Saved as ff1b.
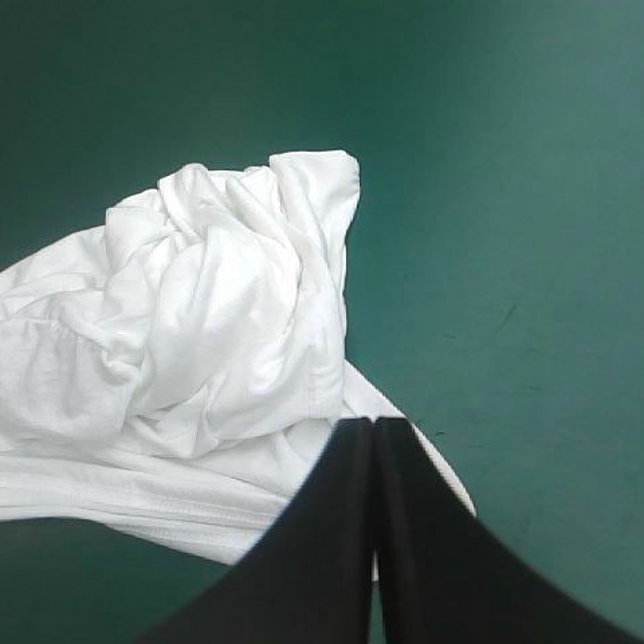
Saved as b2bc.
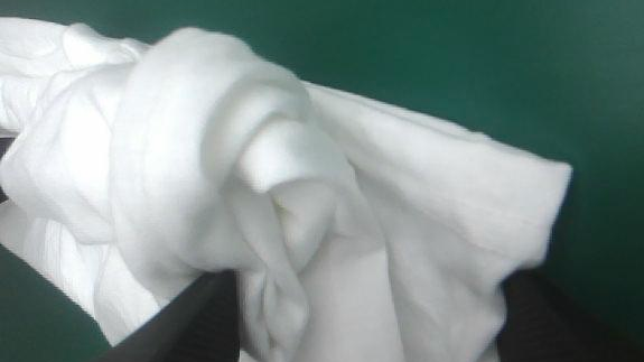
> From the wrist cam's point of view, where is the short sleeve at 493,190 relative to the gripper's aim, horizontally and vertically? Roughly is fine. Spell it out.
right by twenty-six millimetres / up by twenty-nine millimetres
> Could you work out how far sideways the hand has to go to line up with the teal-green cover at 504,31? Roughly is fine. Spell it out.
right by twenty-seven millimetres
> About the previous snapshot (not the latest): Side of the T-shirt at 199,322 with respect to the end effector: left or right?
left
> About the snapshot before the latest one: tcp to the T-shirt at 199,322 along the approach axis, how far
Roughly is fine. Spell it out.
two hundred eleven millimetres
